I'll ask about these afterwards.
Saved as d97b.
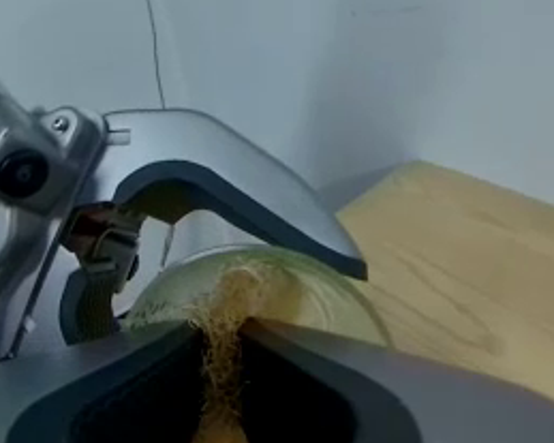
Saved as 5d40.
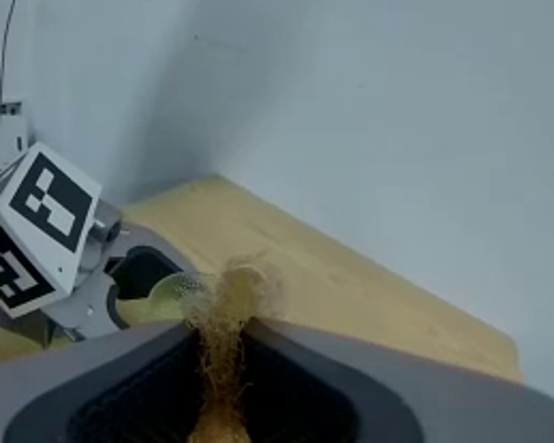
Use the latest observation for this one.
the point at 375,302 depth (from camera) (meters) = 0.492
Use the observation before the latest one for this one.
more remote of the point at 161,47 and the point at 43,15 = point at 161,47
